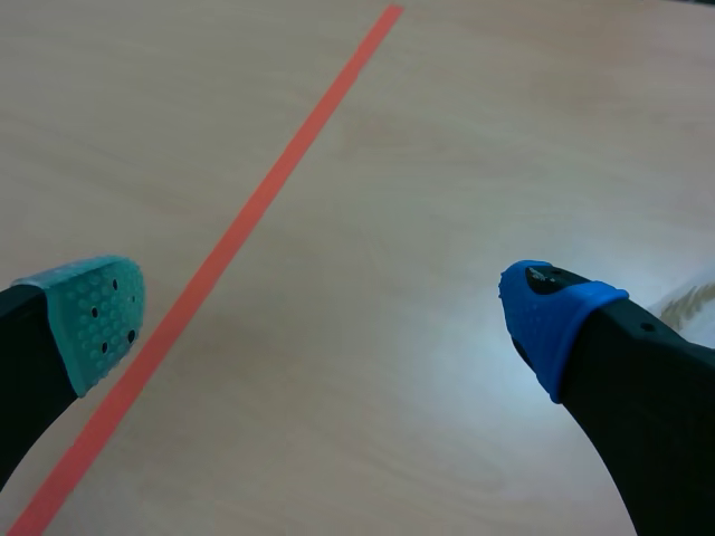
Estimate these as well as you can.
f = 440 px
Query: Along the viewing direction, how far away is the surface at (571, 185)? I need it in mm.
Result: ~364 millimeters
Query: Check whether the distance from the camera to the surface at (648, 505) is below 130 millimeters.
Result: yes
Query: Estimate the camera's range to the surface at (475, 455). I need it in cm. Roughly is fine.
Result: ~27 centimeters
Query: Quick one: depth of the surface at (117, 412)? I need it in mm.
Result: ~300 millimeters
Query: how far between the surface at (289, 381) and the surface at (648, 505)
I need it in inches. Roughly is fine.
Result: ~10 inches
